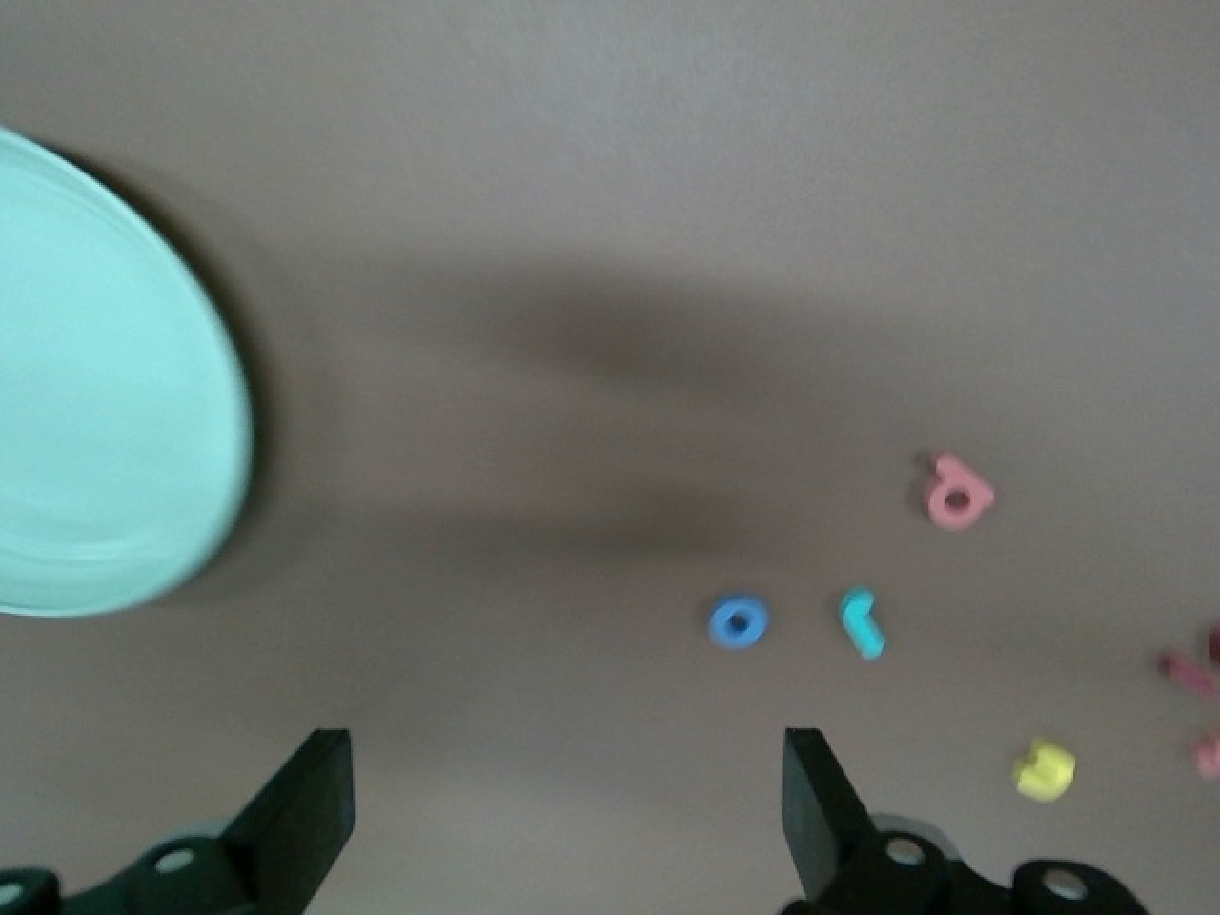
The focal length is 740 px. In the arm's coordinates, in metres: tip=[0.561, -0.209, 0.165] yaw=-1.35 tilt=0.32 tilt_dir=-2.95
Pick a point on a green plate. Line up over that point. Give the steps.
Green plate: pixel (124, 401)
Going straight down, the gripper lands at: (593, 457)
Gap right in the image ≈ -0.194 m
Gap up in the image ≈ 0.031 m
Image right, in the arm's axes = (cos(yaw), sin(yaw)) = (cos(-1.35), sin(-1.35)) = (0.219, -0.976)
Image up, in the arm's axes = (-sin(yaw), cos(yaw)) = (0.976, 0.219)
Move = gap right * image right + gap up * image up = -0.194 * (0.219, -0.976) + 0.031 * (0.976, 0.219) = (-0.012, 0.196) m
Goal = tip + move = (0.561, -0.209) + (-0.012, 0.196) = (0.549, -0.013) m
Length of the move = sqrt((-0.012)^2 + 0.196^2) = 0.196 m
Lined up before the move (within 0.02 m)? 0.196 >= 0.02, so no
